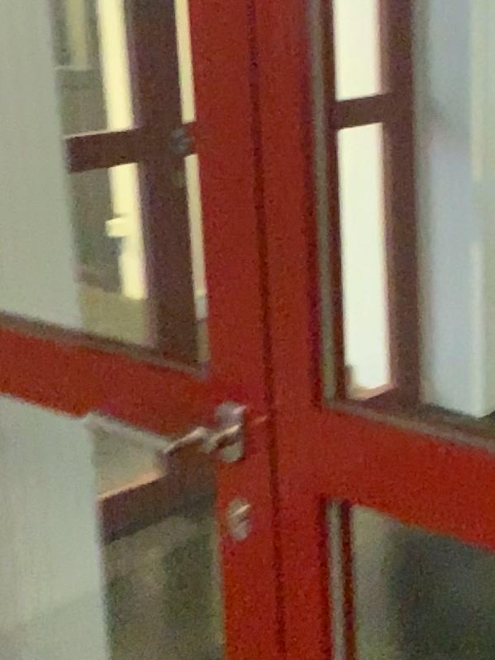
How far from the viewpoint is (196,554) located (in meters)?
3.30

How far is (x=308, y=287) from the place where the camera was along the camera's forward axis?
128cm

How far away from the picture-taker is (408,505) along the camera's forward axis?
125 centimetres

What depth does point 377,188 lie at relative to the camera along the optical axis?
4.37 metres

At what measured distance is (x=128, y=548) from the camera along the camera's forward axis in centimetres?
309

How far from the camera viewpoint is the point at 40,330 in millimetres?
1678

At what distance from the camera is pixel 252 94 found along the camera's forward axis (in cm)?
124

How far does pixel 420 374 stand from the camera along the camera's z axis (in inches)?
181
